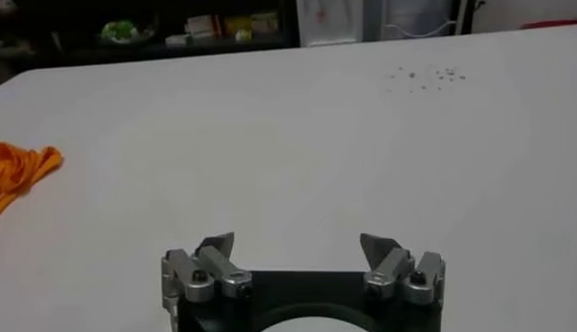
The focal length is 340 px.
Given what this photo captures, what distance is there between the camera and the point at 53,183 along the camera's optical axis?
415mm

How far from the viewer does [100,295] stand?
11.05 inches

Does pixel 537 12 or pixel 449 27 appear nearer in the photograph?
pixel 449 27

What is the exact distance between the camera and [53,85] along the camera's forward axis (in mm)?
682

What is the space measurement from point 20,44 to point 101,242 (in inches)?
100.06

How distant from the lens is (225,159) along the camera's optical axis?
0.407 m

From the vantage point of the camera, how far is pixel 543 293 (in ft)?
0.785

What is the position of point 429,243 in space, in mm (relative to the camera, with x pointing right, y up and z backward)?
(118, -65, -281)

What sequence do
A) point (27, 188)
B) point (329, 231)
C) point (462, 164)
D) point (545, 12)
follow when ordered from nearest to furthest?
point (329, 231) < point (462, 164) < point (27, 188) < point (545, 12)

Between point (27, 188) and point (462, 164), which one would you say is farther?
point (27, 188)

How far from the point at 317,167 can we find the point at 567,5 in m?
2.001

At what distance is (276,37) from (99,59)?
103.6 cm

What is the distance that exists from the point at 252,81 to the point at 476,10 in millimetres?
1628

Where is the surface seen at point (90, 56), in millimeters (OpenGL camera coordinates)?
(-1135, 629, -1872)

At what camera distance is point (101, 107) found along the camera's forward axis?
57.0 centimetres

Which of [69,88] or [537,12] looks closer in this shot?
[69,88]

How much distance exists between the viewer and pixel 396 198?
0.325 m

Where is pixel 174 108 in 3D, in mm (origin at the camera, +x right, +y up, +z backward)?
(-184, 92, -531)

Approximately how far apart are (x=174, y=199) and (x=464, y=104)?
1.252 ft

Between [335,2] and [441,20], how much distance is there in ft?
2.146

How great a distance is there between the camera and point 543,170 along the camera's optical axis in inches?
13.01

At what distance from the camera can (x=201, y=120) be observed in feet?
1.610

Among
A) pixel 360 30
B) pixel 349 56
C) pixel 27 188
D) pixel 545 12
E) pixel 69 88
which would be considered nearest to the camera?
pixel 27 188
